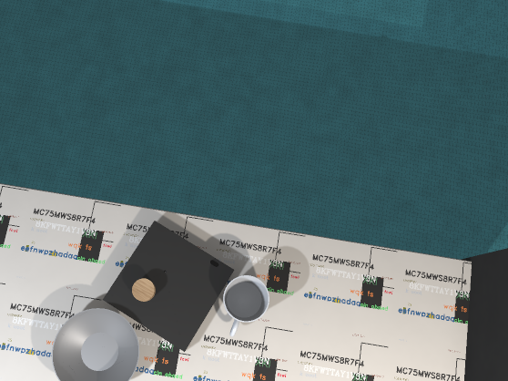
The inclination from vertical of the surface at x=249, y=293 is 90°.
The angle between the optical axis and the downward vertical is 13°.
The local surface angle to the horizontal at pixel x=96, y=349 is 0°.
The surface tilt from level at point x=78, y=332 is 42°.
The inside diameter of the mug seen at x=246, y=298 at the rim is 0.086 m.
